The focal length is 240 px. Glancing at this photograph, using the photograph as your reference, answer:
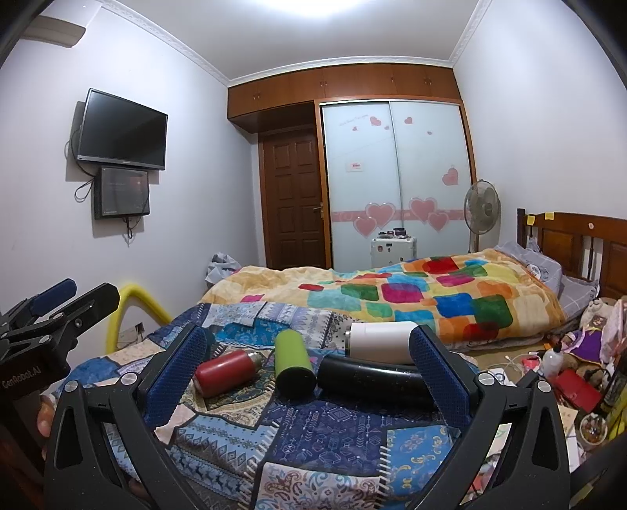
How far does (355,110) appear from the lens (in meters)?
2.040

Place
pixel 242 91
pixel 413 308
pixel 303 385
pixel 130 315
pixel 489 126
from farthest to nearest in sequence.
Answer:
pixel 242 91 → pixel 489 126 → pixel 130 315 → pixel 413 308 → pixel 303 385

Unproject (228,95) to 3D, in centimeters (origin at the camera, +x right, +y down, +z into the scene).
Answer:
(-90.8, -191.4, 224.2)

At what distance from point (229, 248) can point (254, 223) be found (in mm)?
708

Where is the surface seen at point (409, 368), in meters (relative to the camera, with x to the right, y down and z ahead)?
(0.150, 0.157, 0.307)

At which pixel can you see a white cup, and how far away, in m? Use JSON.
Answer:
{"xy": [382, 343], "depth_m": 0.394}

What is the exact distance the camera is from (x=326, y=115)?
2.119m

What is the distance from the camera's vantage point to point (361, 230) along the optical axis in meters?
2.253

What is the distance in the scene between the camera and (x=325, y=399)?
1.117ft

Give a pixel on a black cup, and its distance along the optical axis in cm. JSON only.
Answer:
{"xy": [372, 383], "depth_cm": 30.7}

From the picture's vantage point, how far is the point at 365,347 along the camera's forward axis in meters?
0.399

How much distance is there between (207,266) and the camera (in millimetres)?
2039

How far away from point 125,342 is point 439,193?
275.1 centimetres

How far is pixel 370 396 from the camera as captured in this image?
0.308 m

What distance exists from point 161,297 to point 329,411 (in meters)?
1.551

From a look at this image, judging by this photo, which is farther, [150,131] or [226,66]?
[226,66]

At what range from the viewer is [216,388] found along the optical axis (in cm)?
33.9

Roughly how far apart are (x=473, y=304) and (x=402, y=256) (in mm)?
1133
